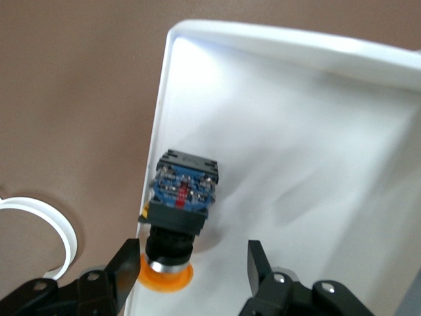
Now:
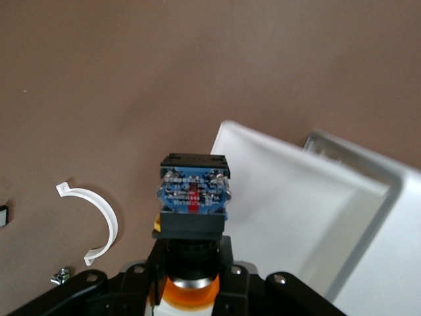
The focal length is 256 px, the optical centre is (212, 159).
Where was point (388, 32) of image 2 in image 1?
out of view
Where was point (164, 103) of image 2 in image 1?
[111, 75]
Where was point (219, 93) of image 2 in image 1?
hidden
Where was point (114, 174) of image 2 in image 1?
[60, 174]
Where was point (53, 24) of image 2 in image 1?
out of view
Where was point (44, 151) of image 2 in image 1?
out of view
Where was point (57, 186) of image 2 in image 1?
out of view
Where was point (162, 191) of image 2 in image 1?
moved
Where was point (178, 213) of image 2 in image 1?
moved
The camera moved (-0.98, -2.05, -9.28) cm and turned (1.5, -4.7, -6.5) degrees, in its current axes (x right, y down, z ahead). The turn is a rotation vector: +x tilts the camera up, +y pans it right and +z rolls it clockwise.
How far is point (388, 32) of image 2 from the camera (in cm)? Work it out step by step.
Match in image 1: out of view, so can't triangulate
Depth ≈ 38.1 cm
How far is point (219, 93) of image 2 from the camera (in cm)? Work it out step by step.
Match in image 1: hidden, so can't triangulate
Depth ≈ 43.6 cm
